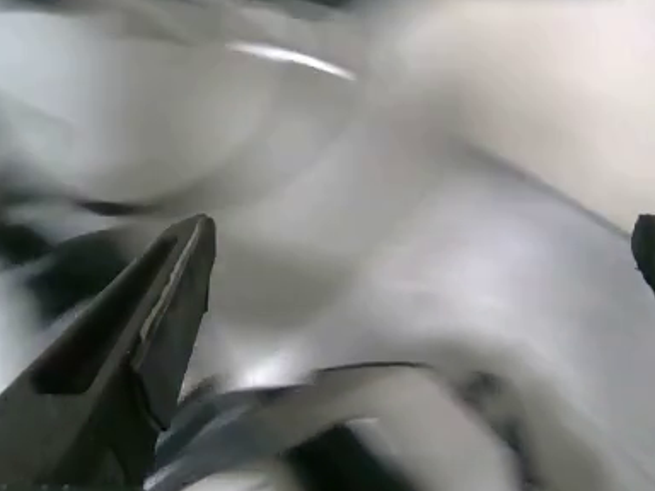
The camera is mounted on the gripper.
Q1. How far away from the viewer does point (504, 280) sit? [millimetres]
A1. 915

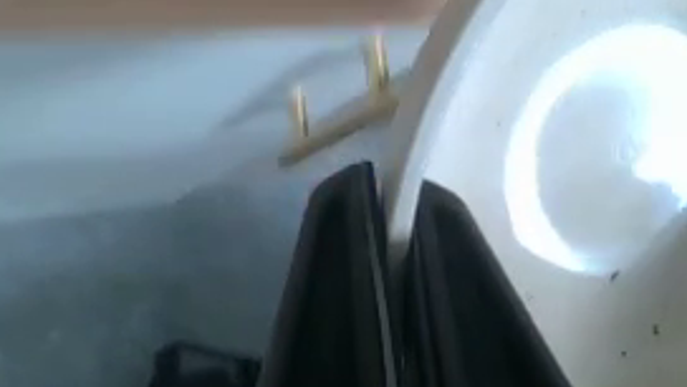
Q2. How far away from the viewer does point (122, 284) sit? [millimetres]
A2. 928

